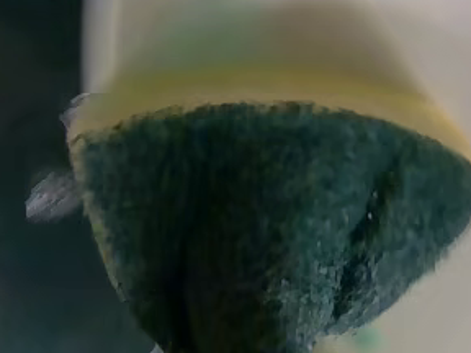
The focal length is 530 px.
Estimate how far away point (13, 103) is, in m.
0.101
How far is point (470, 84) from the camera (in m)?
0.087
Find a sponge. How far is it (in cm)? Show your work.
Position in the image: (283, 187)
Edges: (135, 315), (428, 104)
Span in pixels = √((428 − 135)² + (315 − 104)²) = 361 px
Physical span ≈ 5.9 cm
Distance from the camera = focal length × physical span / span in pixels = 530 × 5.9 / 361 = 8.7 cm
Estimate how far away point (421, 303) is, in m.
0.101
